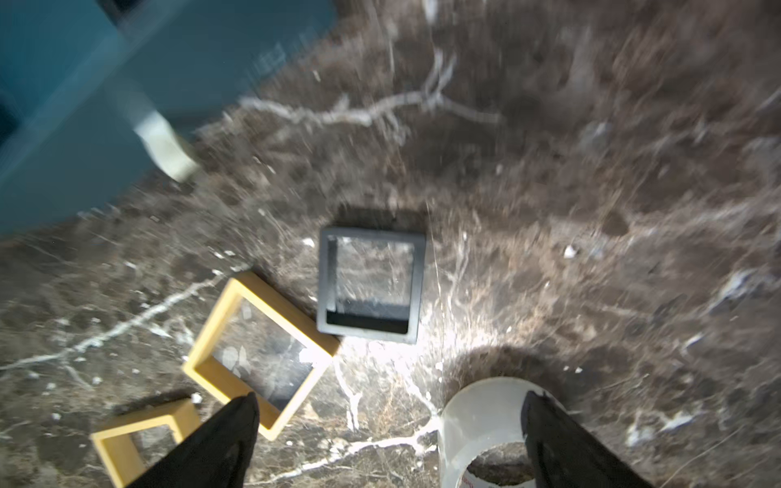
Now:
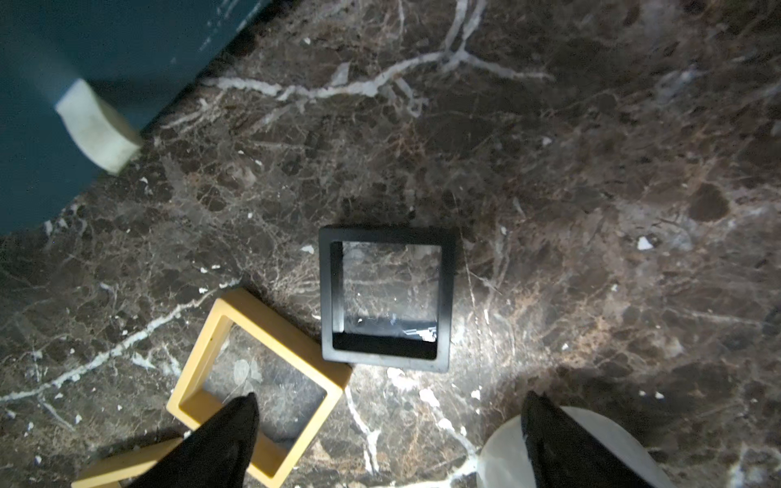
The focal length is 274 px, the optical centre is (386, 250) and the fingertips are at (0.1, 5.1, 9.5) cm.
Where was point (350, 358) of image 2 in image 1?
[339, 331]
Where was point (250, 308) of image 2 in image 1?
[258, 288]
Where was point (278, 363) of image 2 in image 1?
[279, 335]
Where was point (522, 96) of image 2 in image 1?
[482, 132]
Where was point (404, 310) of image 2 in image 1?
[384, 295]
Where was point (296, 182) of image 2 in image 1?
[301, 187]
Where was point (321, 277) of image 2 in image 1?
[318, 266]
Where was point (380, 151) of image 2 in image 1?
[371, 166]
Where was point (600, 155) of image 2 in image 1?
[538, 182]
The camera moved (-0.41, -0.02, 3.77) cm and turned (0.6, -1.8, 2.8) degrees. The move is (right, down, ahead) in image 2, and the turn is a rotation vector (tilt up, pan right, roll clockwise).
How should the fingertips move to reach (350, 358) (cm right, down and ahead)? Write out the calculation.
Same point in image 1: (339, 331)
Lens distortion: small
Without the rotation = (339, 331) rotated by (-0.6, 1.8, -2.8) degrees = (352, 336)
Disparity in y = 336 − 358 = -22 px
Pixels from centre = 336 − 250 = 86 px
Depth = (focal length × move down − pixels from centre × move ahead) / disparity = (274 × (-0.02) − 86 × 3.77) / (-22) = (-5.48 − 324.22) / (-22) = -329.7 / (-22) = 15.0 cm
Right of the camera ≈ -2.0 cm
Down from the camera ≈ 5.5 cm
Offset = (right, down, depth) − fingertips = (-2.0, 5.5, 15.0) − (0.1, 5.1, 9.5) = (-2.1, 0.4, 5.5) cm
Would closing now pinch that exact spot? no
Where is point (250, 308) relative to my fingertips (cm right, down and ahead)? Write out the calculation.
Same point in image 1: (258, 288)
Lens distortion: small
Without the rotation = (258, 288) rotated by (-0.6, 1.8, -2.8) degrees = (270, 296)
Disparity in x = 270 − 250 = 20 px
Pixels from centre = 270 − 386 = -116 px
Depth = (focal length × move right − pixels from centre × move ahead) / disparity = (274 × (-0.41) − (-116) × 3.77) / 20 = (-112.34 − (-437.32)) / 20 = 324.98 / 20 = 16.2 cm
Right of the camera ≈ -8.0 cm
Down from the camera ≈ 3.2 cm
Offset = (right, down, depth) − fingertips = (-8.0, 3.2, 16.2) − (0.1, 5.1, 9.5) = (-8.1, -1.9, 6.7) cm
Would closing now pinch that exact spot? no
